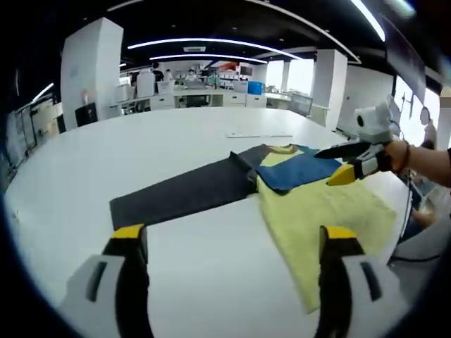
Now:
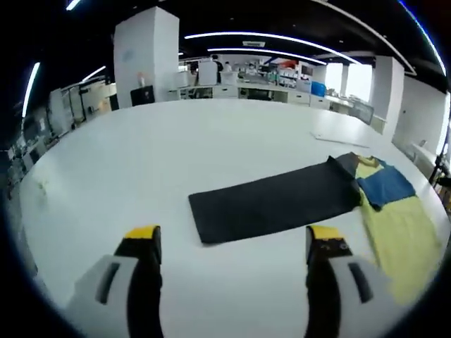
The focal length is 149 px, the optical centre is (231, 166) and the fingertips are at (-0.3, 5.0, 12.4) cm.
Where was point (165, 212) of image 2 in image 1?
[101, 220]
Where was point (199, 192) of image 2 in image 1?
[117, 197]
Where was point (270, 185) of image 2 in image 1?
[170, 185]
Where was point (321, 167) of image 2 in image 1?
[221, 163]
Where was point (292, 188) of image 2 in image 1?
[187, 185]
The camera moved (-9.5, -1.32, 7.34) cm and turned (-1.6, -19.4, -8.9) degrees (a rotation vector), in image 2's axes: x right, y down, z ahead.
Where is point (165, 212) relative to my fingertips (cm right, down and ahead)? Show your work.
Match in image 1: (101, 220)
Lens distortion: too large to triangulate
Depth ≈ 19.1 cm
Right of the camera ≈ -9.5 cm
Down from the camera ≈ 6.6 cm
From the fingertips = (right, down, depth) - fingertips = (-9.5, 6.6, 19.1) - (-0.3, 5.0, 12.4) = (-9.2, 1.6, 6.7) cm
Between the fingers? no
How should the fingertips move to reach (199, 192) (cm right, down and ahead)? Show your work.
Match in image 1: (117, 197)
Lens distortion: too large to triangulate
Depth ≈ 22.7 cm
Right of the camera ≈ -5.0 cm
Down from the camera ≈ 4.1 cm
From the fingertips = (right, down, depth) - fingertips = (-5.0, 4.1, 22.7) - (-0.3, 5.0, 12.4) = (-4.7, -0.9, 10.3) cm
Between the fingers? no
